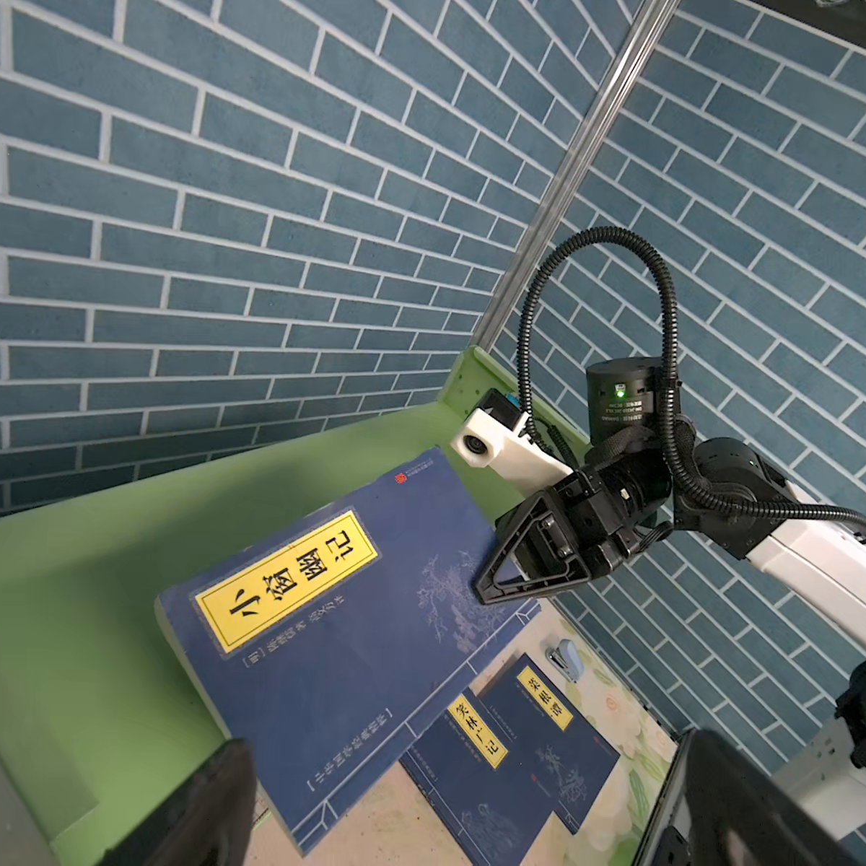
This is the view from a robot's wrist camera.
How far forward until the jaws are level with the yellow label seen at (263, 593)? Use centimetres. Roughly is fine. around 13 centimetres
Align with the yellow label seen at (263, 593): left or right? left
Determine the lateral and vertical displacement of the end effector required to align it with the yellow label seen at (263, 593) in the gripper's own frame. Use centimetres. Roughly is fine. left by 10 centimetres and down by 7 centimetres
